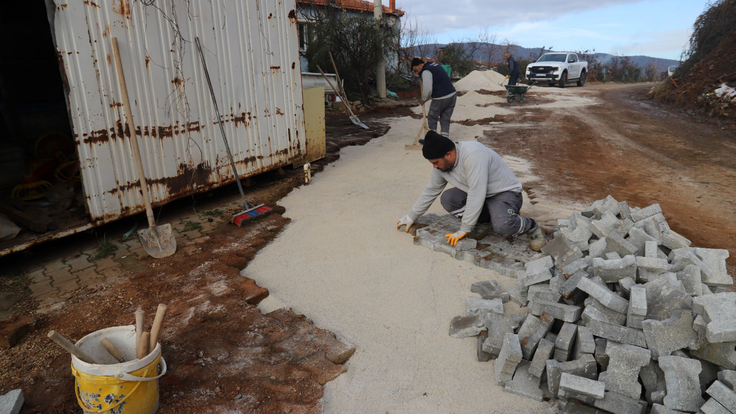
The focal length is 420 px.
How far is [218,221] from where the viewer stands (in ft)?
17.7

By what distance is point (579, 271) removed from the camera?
10.4ft

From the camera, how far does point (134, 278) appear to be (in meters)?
3.99

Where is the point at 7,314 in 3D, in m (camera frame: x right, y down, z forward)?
(-2.88, 0.86, 3.39)

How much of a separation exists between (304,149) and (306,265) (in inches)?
143

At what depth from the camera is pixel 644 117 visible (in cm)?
1267

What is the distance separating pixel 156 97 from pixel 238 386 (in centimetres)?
368

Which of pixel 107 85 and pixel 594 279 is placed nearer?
pixel 594 279

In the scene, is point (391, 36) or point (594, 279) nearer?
point (594, 279)

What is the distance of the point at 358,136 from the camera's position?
10.7 metres

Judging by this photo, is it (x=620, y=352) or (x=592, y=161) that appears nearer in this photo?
(x=620, y=352)

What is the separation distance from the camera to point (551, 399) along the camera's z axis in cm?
259

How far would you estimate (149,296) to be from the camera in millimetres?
3688

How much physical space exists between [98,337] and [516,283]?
3169 millimetres

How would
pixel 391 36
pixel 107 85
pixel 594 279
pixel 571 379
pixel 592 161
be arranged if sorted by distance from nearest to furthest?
1. pixel 571 379
2. pixel 594 279
3. pixel 107 85
4. pixel 592 161
5. pixel 391 36

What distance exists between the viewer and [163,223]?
5.29m

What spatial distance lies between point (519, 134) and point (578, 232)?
721cm

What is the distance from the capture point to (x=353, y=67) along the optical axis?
53.0 feet

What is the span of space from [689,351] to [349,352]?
2.12 metres

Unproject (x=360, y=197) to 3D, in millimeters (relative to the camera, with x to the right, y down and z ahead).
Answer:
(-114, -140, 6250)

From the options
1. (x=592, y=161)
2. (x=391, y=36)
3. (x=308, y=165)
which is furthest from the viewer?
(x=391, y=36)

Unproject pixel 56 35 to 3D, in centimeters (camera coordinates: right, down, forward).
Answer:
(-284, -156, 387)

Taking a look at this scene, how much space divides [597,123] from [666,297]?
34.4ft
